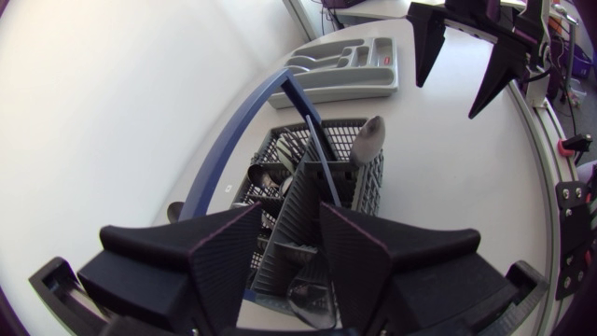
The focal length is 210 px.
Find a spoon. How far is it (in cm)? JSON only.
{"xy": [370, 138], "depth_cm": 15.9}
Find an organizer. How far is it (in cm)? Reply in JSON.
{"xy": [350, 69], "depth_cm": 46.8}
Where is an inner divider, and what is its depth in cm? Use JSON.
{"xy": [300, 202], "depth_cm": 22.8}
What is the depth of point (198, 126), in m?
0.695
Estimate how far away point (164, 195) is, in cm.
58.5
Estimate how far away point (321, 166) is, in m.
0.242
